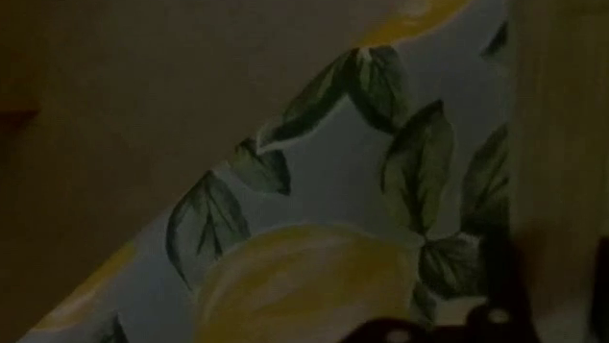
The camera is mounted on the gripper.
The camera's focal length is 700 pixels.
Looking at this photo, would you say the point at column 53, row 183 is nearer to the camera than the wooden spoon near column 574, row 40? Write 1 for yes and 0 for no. 0
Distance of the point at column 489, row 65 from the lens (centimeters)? It's roughly 23 centimetres from the lens.
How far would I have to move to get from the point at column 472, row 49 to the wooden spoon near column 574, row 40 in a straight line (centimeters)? Best guess: 11 centimetres.
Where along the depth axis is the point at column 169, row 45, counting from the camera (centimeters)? Close to 117 centimetres.
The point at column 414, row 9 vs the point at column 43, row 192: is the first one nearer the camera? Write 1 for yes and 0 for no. 1
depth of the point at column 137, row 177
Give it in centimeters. Around 120 centimetres.
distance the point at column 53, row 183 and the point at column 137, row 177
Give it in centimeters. About 16 centimetres, straight-line.
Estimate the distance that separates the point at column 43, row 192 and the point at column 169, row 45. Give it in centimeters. Around 34 centimetres.
